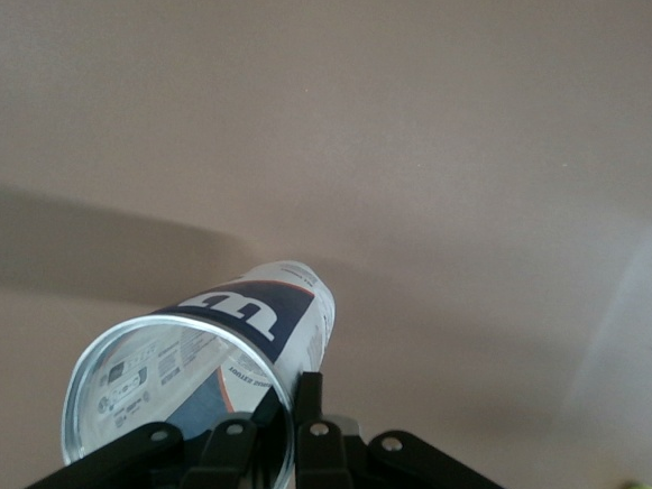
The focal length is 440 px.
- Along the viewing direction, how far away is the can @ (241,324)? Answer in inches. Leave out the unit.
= 5.7
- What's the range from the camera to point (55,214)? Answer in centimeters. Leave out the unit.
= 34.1
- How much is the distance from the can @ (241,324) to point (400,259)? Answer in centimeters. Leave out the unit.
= 32.8
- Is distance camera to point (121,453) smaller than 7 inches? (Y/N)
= Y.
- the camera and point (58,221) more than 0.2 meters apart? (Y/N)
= Y.
